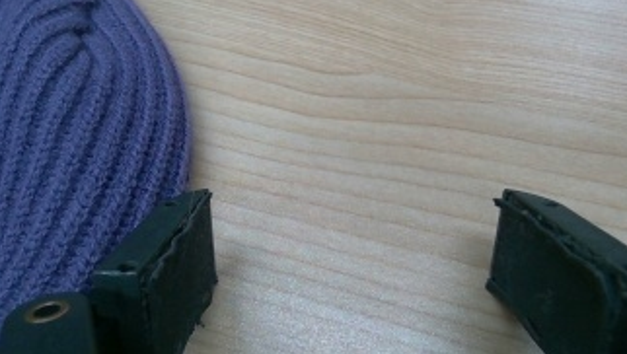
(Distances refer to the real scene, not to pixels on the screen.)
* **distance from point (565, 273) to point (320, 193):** 6.4 cm
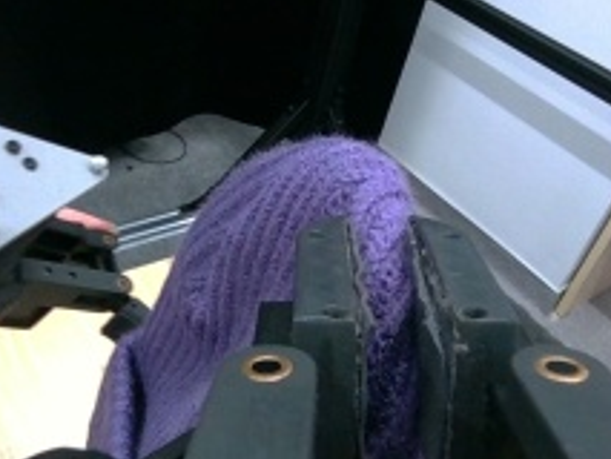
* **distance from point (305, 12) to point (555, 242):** 94.2 cm
